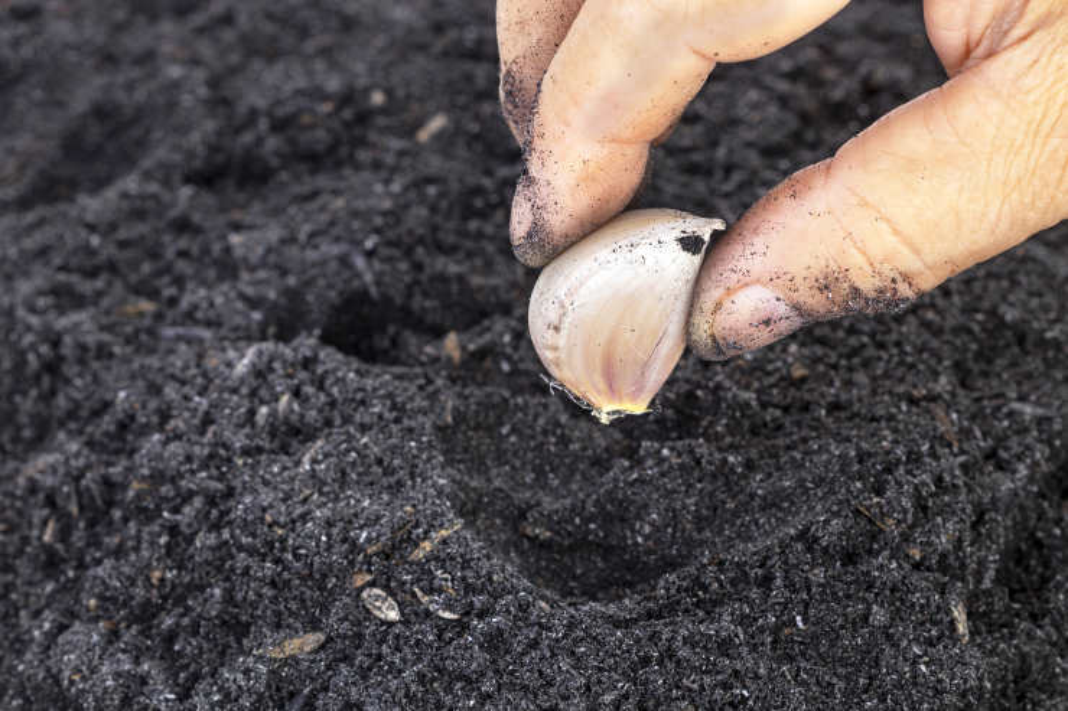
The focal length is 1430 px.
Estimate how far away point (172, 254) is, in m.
0.272
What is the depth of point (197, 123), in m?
0.295
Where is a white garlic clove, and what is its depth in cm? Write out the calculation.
Position in the image: (619, 307)
Edge pixels: (573, 394), (673, 211)
Span in the image = √((673 - 573)² + (394 - 211)²) = 209 px
Real span ≈ 3.0 cm
Depth = focal length × real span / span in the image = 1430 × 3.0 / 209 = 20.5 cm
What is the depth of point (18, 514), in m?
0.240
